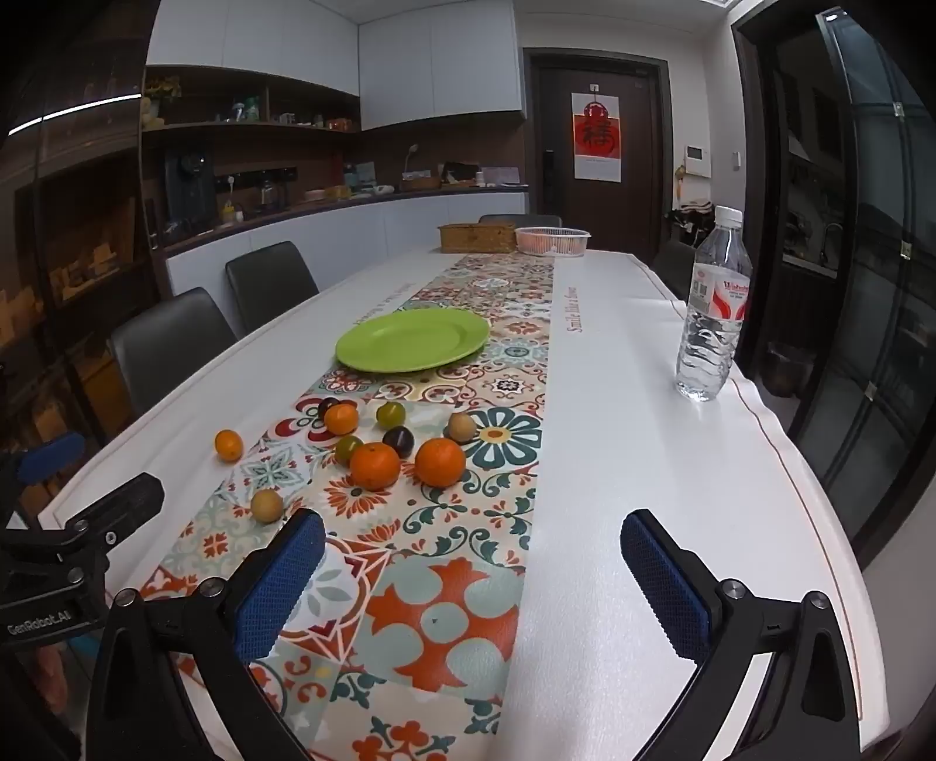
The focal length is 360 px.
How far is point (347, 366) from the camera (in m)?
0.47
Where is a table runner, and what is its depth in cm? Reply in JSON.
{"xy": [391, 654], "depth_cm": 16.7}
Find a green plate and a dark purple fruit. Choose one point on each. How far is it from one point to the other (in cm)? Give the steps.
Green plate: at (417, 339), depth ≈ 52.2 cm
Dark purple fruit: at (398, 437), depth ≈ 30.6 cm
Gap across the image ≈ 12.4 cm
Depth gap = 52.2 - 30.6 = 21.6 cm
Total distance = √(gap across the image² + depth gap²) = √(12.4² + 21.6²) = 24.9 cm
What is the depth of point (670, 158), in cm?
168.2
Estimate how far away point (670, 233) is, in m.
1.97
